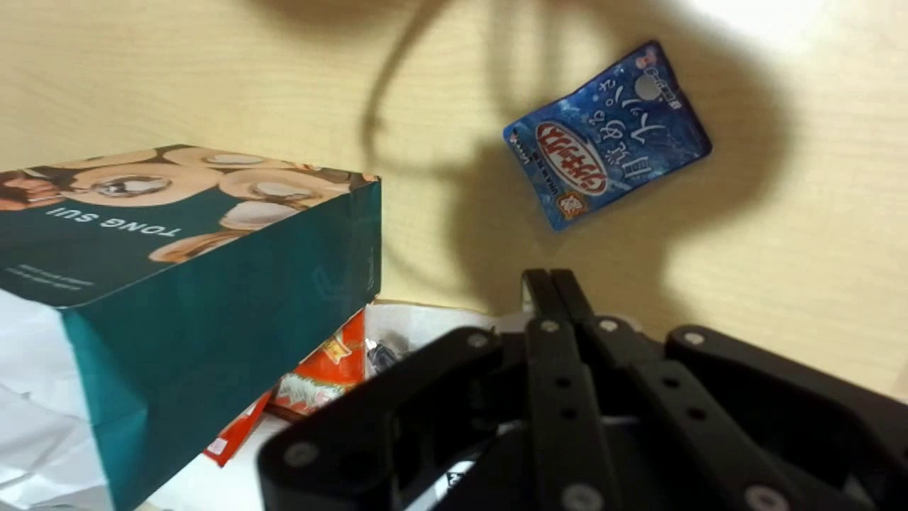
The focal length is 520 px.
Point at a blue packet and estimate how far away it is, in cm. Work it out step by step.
Position in the image: (611, 139)
Endpoints: (579, 87), (635, 191)
Apparent size = √((635 − 579)² + (191 − 87)²) = 118 px
Real size ≈ 8.3 cm
Depth = focal length × real size / apparent size = 520 × 8.3 / 118 = 36.6 cm
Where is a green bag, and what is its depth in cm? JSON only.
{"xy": [234, 340], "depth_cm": 28.4}
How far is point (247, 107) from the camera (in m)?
0.455
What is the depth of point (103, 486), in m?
0.243
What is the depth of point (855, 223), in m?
0.348
